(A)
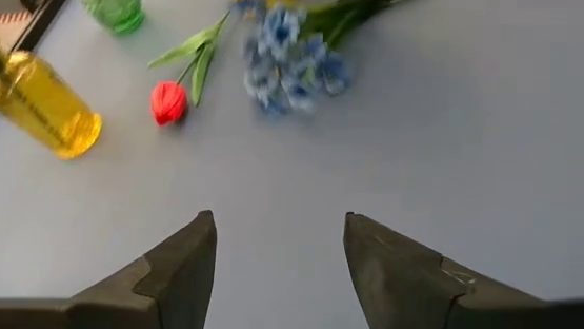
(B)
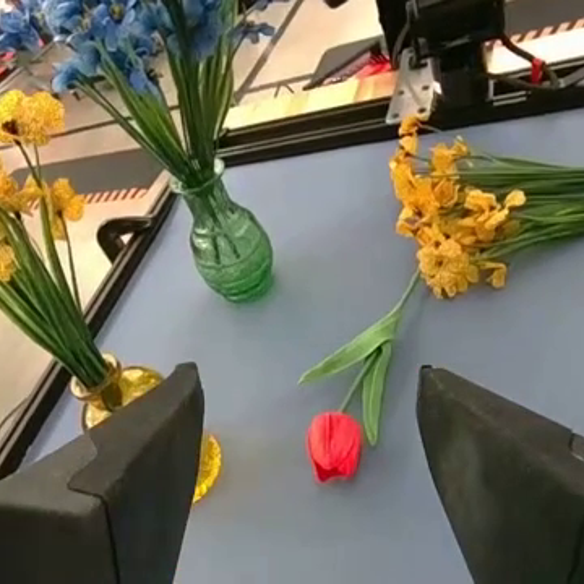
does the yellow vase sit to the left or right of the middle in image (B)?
Left
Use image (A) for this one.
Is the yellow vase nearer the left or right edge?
Left
